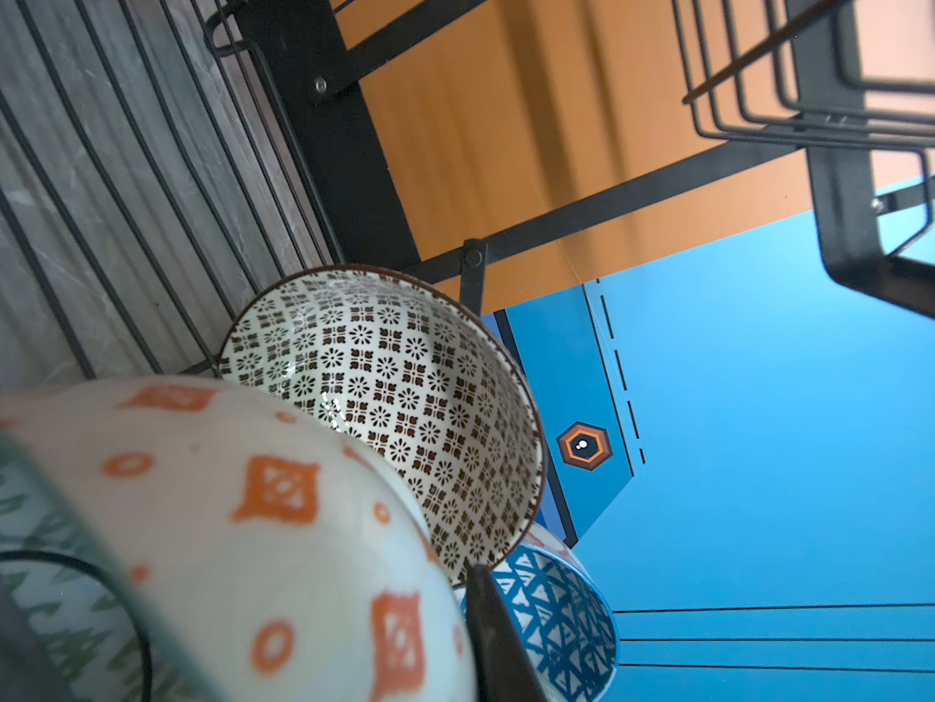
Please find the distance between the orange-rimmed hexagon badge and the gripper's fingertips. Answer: 306 millimeters.
